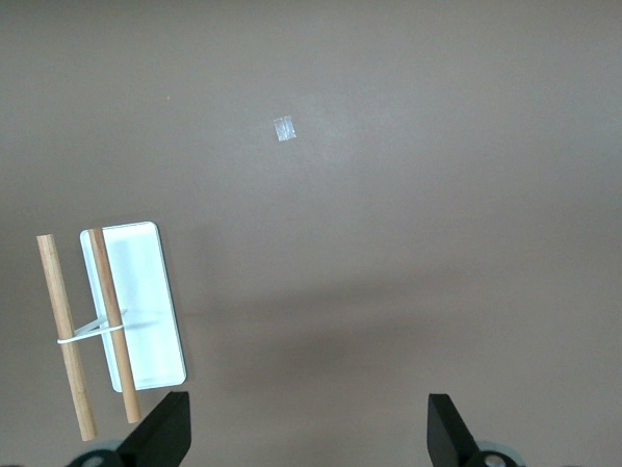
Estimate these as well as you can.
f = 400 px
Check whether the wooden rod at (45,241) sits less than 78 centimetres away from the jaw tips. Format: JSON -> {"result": true}
